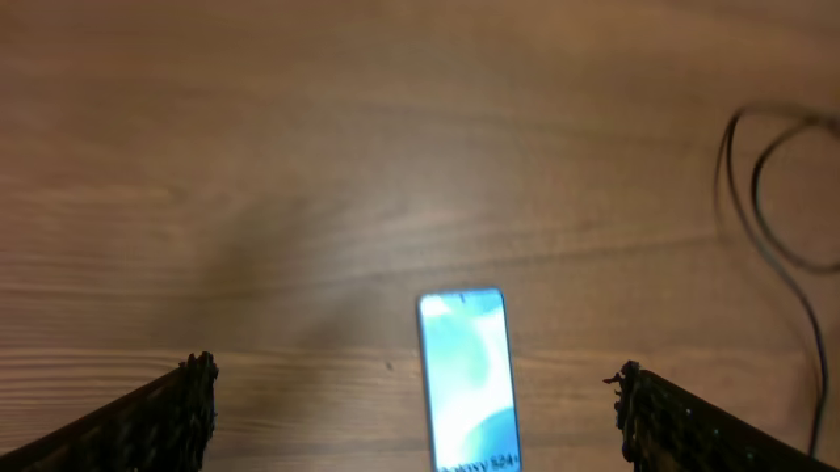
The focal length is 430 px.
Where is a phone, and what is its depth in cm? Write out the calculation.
Position in the image: (467, 369)
Edge pixels: (426, 386), (512, 378)
Size in pixels = sqrt((512 - 426)^2 + (386 - 378)^2) = 86 px
Actual size ≈ 7.5 cm
Distance from the camera = focal length * actual size / size in pixels = 430 * 7.5 / 86 = 37.5 cm
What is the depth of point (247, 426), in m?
0.322
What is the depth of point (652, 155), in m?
0.430
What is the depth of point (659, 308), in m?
0.413
